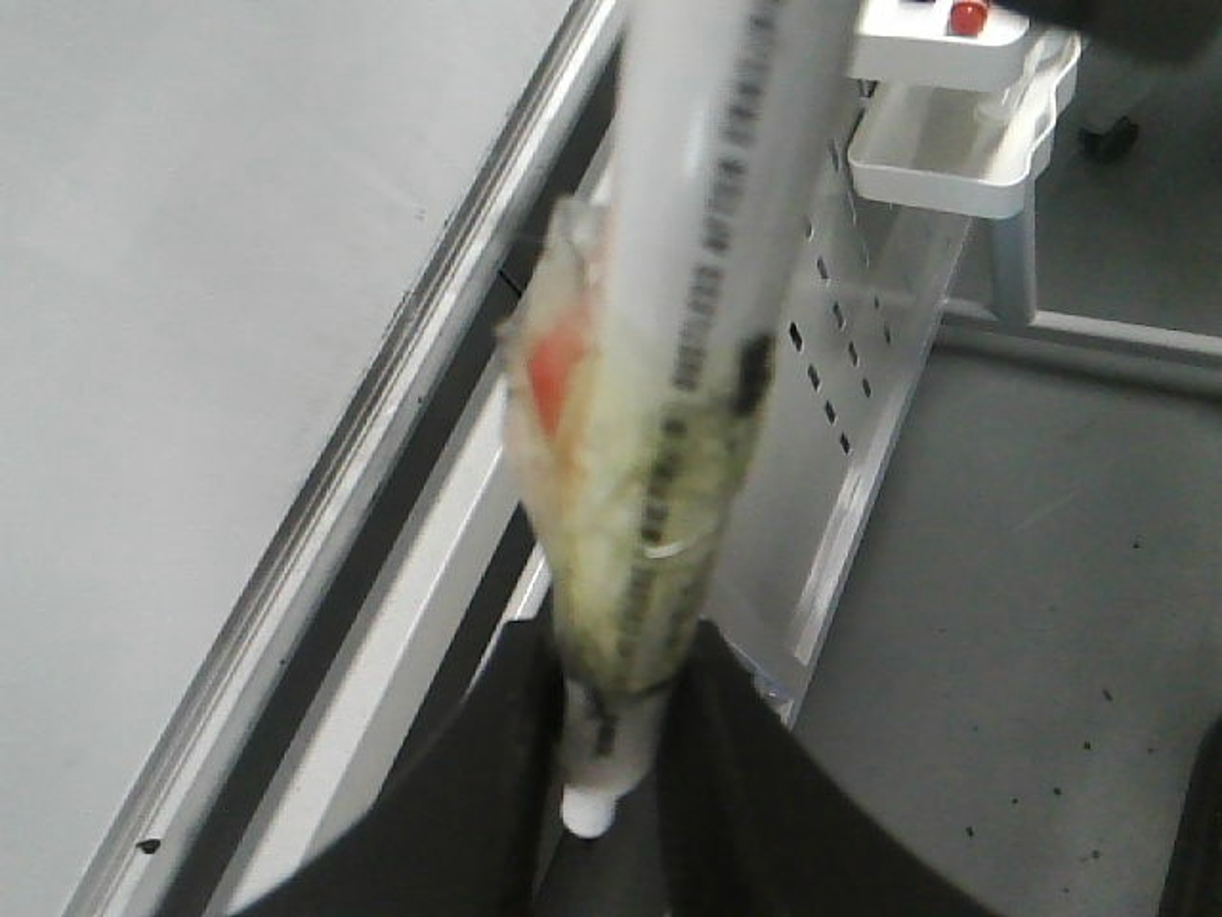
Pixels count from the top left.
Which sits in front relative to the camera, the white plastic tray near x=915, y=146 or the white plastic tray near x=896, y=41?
the white plastic tray near x=896, y=41
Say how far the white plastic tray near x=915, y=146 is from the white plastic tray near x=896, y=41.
9.4 centimeters
